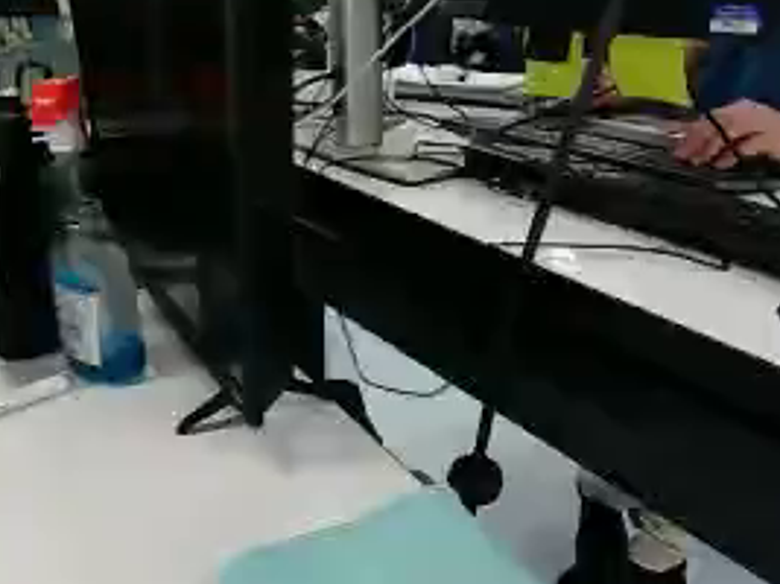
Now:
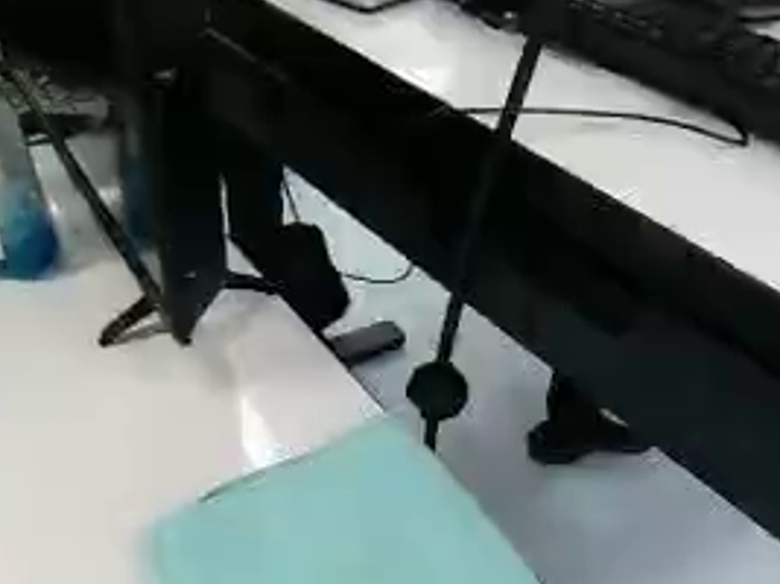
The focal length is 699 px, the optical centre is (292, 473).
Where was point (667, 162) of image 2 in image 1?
[662, 277]
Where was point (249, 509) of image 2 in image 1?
[311, 556]
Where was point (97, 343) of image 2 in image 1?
[176, 431]
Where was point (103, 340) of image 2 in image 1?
[181, 429]
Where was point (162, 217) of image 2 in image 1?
[250, 317]
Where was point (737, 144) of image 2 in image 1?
[720, 268]
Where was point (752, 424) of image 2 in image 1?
[759, 491]
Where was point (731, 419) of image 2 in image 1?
[741, 488]
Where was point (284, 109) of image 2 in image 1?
[338, 262]
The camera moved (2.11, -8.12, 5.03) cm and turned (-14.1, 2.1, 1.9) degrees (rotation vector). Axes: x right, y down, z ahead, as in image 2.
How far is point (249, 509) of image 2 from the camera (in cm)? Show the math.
Match in image 1: (311, 556)
Lens distortion: small
Corrected for the turn = (311, 556) rotated by (14.1, -2.1, -1.9) degrees = (285, 383)
Parallax in y = 383 − 509 = -126 px
Pixels from centre = 383 − 473 = -90 px
Depth = (focal length × move down − pixels from centre × move ahead) ÷ parallax = (699 × (-8.12) − (-90) × 5.03) ÷ (-126) = (-5675.88 − (-452.7)) ÷ (-126) = -5223.18 ÷ (-126) = 41.5 cm
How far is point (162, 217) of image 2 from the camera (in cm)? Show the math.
Match in image 1: (250, 317)
Lens distortion: small
Corrected for the turn = (250, 317) rotated by (14.1, -2.1, -1.9) degrees = (210, 123)
Parallax in y = 123 − 217 = -94 px
Pixels from centre = 123 − 473 = -350 px
Depth = (focal length × move down − pixels from centre × move ahead) ÷ parallax = (699 × (-8.12) − (-350) × 5.03) ÷ (-94) = (-5675.88 − (-1760.5)) ÷ (-94) = -3915.38 ÷ (-94) = 41.7 cm
